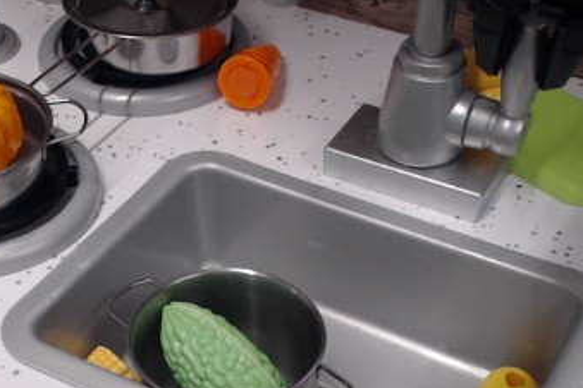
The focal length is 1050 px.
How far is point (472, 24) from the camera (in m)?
0.486
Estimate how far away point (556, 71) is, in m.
0.492
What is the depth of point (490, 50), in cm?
49.7
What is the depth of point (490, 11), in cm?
47.3
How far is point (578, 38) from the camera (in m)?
0.467
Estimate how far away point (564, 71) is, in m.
0.489
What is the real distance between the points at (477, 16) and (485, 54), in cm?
2.6
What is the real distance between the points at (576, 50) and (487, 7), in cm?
4.5
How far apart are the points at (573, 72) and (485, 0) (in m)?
0.056
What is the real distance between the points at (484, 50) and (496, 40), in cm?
1.1
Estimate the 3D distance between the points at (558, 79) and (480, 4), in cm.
5.6
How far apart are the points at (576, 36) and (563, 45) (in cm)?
0.9
